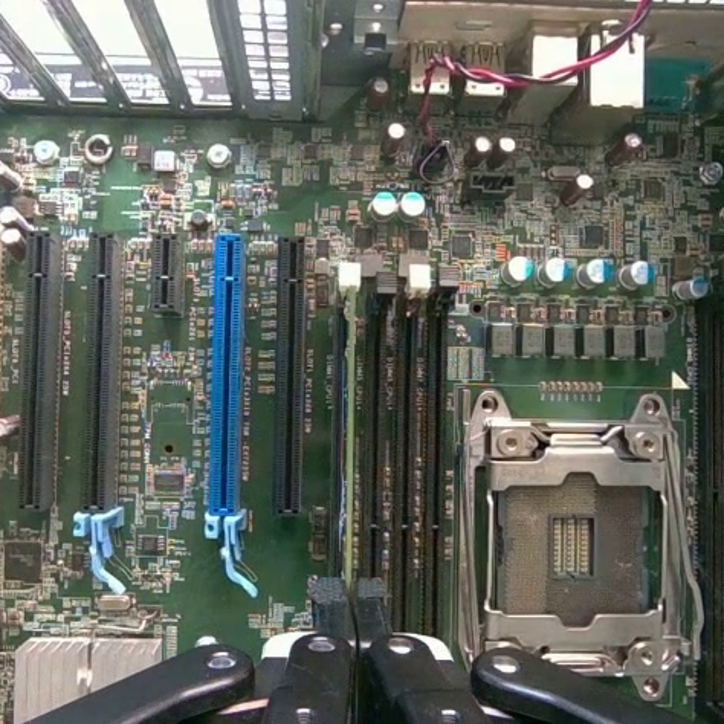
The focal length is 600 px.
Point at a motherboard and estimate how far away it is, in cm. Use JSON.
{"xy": [255, 359], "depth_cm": 20.3}
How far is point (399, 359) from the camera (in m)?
0.203
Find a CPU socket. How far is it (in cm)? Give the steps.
Pixel: (575, 561)
Endpoints: (458, 541), (688, 547)
Size in pixels = sqrt((688 - 458)^2 + (547 - 541)^2) = 230 px
Actual size: about 7.8 cm
Depth = focal length * actual size / size in pixels = 600 * 7.8 / 230 = 20.3 cm
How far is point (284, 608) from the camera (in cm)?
20.1
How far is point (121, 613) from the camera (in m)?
0.199
